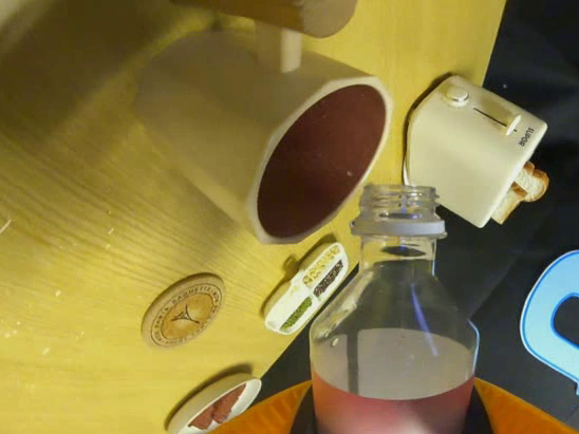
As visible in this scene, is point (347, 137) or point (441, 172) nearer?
point (347, 137)

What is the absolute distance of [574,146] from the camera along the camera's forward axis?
664 millimetres

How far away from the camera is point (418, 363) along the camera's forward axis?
8.7cm

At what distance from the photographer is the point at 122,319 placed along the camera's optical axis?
8.83 inches

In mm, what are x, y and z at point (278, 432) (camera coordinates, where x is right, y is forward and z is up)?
(-10, 94, -79)

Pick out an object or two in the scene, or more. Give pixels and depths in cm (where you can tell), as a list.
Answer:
- bottle (393, 364): 8.8 cm
- round coaster (183, 310): 27.4 cm
- wooden counter (30, 196)
- cup (220, 113): 9.7 cm

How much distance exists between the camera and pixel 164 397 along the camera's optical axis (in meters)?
0.33

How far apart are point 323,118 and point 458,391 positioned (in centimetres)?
12.4

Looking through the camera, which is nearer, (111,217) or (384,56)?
(111,217)

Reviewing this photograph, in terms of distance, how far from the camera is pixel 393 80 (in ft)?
1.10

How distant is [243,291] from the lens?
0.35m

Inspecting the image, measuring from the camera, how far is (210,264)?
0.28m

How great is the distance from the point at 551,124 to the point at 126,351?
102.3 centimetres

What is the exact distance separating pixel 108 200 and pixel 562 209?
0.82m

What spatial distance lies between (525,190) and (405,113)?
0.21 meters

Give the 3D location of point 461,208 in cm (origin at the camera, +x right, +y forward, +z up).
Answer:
(25.3, 47.0, 1.7)

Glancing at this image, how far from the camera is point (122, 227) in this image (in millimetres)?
193

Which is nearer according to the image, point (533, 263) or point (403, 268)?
point (403, 268)
